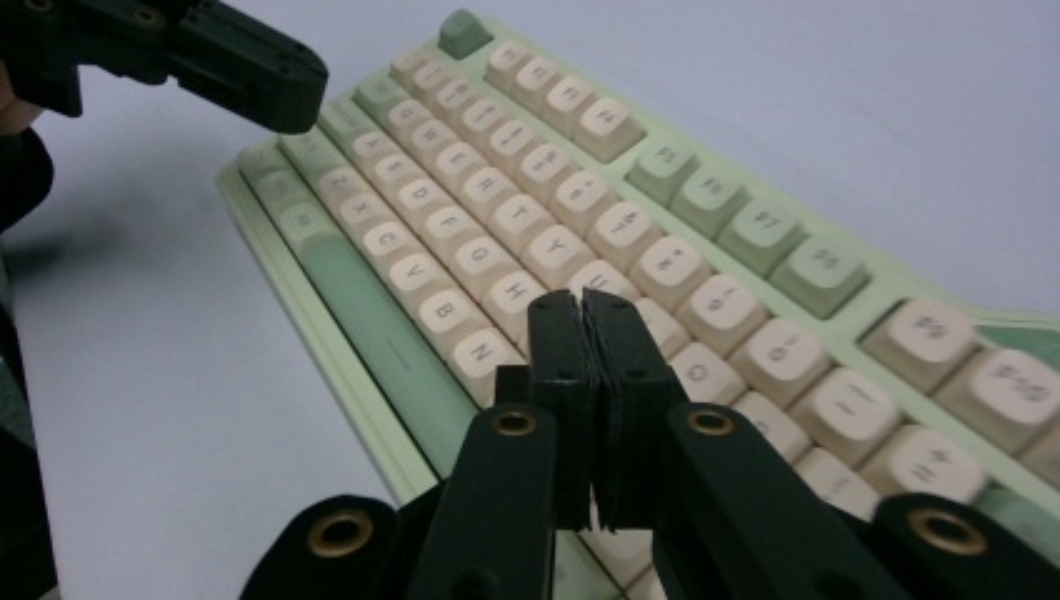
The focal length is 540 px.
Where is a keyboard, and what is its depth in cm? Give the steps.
Location: (483, 186)
Opposite edges: (245, 238), (979, 308)
Apparent size = sqrt((979 - 245)^2 + (308 - 238)^2) = 737 px
True size: about 22.9 cm
Distance = focal length * true size / apparent size = 540 * 22.9 / 737 = 16.8 cm
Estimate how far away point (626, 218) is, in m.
0.161
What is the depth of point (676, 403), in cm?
7.3
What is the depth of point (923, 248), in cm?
18.0
